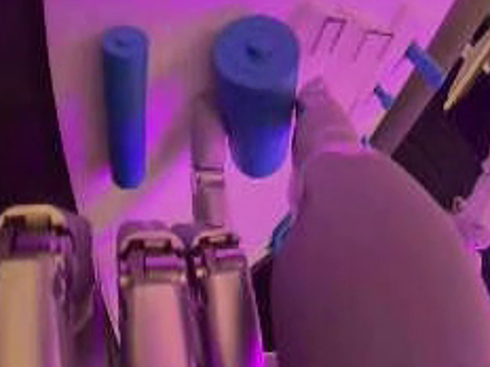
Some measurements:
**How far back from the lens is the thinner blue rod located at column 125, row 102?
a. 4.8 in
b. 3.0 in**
b.

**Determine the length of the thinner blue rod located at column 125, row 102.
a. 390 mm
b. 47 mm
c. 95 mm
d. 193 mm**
b.

